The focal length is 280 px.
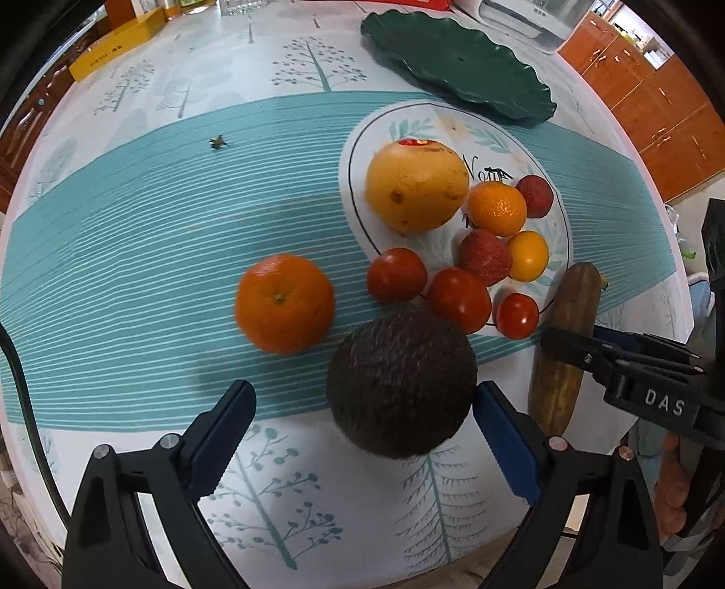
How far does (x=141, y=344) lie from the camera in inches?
5.01

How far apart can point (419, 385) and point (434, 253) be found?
0.100 metres

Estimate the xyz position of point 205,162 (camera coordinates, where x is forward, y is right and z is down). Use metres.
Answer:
(0.153, -0.108, -0.100)

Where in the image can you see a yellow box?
(116, 51)

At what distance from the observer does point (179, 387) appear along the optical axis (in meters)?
0.127

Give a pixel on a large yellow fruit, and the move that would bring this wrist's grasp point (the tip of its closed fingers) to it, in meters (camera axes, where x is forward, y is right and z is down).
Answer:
(417, 186), offset (-0.013, 0.026, -0.090)

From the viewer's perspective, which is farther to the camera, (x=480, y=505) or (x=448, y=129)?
(x=448, y=129)

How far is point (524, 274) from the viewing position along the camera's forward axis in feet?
0.495

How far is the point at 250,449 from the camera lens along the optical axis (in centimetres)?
12.8

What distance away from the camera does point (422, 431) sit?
8.8 cm

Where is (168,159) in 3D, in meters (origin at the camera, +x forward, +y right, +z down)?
(0.149, -0.143, -0.110)

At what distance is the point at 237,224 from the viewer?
5.86 inches

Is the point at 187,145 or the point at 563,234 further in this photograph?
the point at 563,234

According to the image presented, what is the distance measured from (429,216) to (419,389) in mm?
85

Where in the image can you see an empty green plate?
[453,64]

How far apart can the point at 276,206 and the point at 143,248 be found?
0.309 feet

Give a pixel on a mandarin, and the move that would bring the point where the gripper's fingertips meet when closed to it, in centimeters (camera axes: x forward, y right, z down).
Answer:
(286, 301), offset (-2.1, -3.0, -3.7)

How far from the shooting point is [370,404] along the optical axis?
8.7cm

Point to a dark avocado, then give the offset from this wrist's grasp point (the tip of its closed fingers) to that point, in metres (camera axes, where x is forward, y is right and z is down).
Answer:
(401, 385), offset (-0.045, 0.013, -0.010)

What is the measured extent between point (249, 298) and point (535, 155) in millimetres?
279

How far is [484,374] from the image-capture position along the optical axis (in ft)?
0.508

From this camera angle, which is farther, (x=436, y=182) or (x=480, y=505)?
(x=480, y=505)
